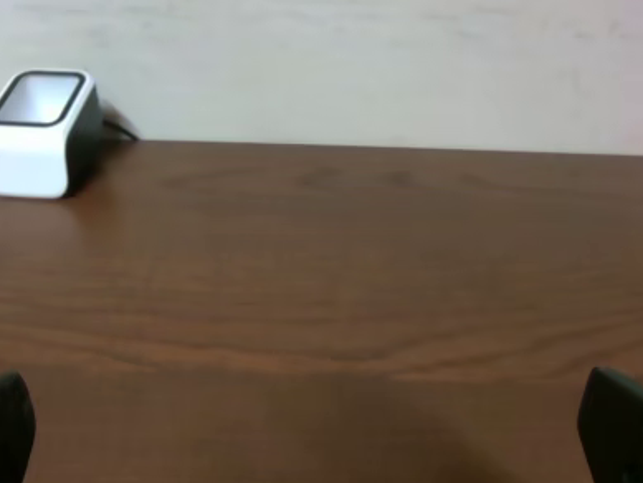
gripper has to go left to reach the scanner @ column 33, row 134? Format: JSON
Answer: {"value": true}
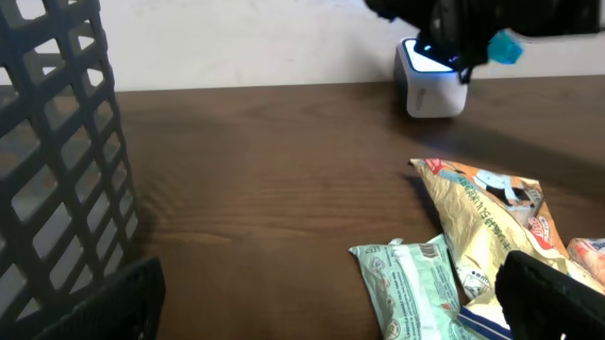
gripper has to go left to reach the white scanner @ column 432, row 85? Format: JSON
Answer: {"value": false}
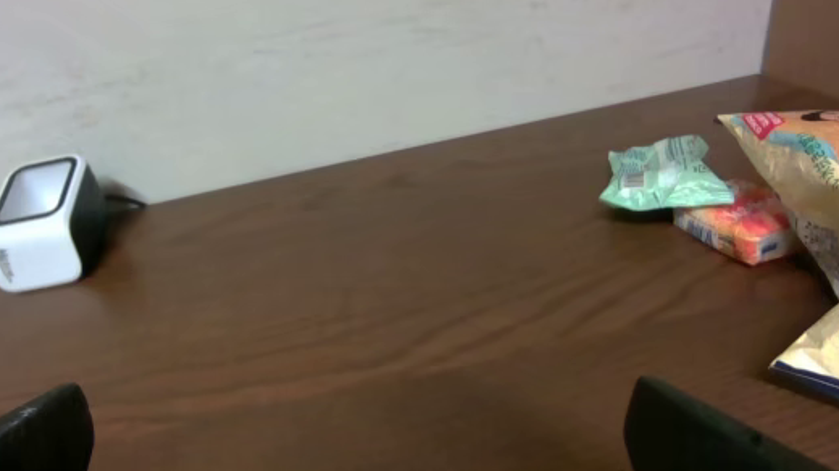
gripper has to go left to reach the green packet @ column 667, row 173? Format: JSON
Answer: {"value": false}
